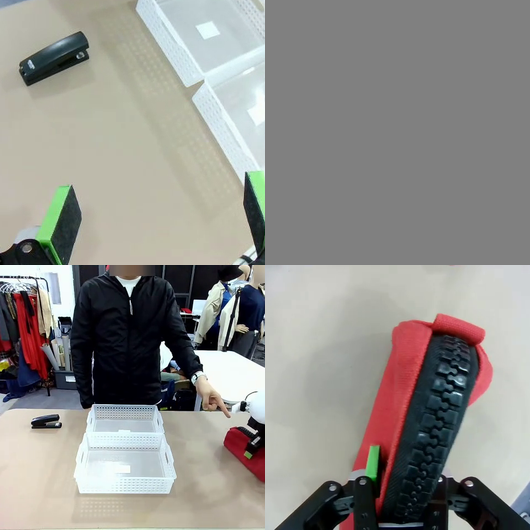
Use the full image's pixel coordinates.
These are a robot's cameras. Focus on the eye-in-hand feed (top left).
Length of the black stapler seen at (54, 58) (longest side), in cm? 11.7 cm
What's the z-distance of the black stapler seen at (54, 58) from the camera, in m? 0.460 m
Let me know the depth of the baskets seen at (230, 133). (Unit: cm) 48.6 cm
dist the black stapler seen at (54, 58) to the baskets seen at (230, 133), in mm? 308 mm
